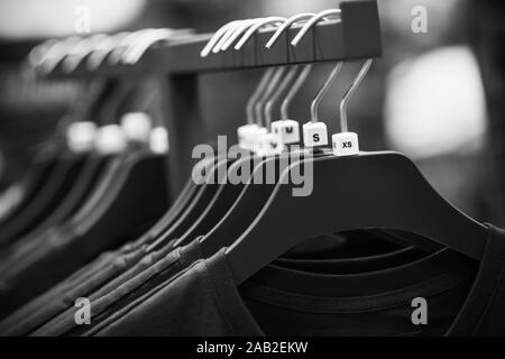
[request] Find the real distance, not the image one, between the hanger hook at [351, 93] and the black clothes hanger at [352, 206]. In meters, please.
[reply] 0.13
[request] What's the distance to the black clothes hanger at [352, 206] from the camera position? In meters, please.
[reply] 1.18
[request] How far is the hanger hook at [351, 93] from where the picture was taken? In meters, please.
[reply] 1.24
